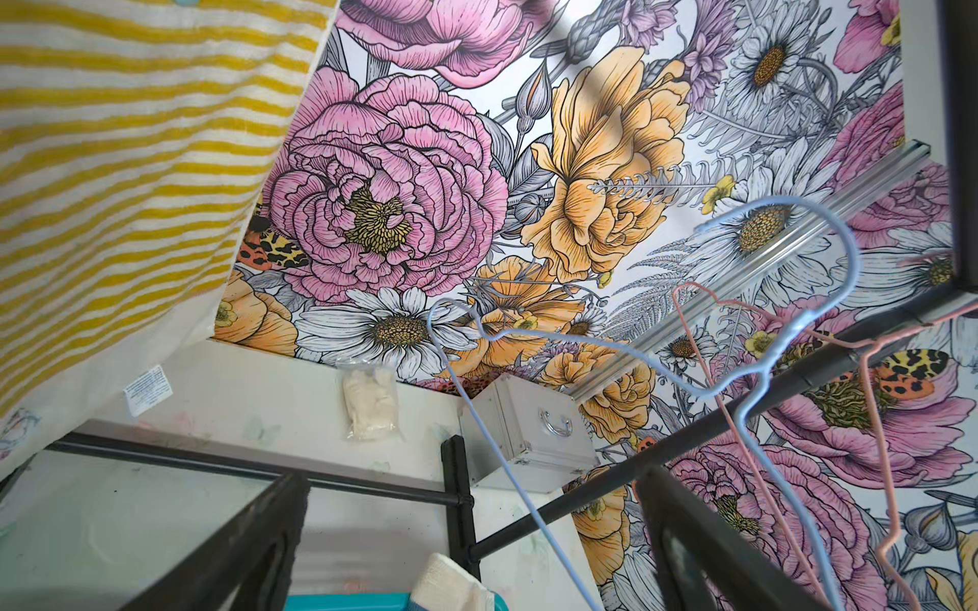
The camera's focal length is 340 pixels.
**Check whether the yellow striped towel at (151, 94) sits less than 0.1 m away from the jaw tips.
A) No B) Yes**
A)

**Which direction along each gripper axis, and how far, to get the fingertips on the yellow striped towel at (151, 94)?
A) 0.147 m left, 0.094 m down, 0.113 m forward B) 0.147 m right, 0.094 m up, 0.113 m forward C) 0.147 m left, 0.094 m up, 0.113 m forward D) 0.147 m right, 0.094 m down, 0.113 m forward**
C)

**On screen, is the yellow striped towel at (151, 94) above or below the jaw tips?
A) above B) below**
A)

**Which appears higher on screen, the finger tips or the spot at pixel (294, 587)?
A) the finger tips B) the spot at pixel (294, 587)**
A)

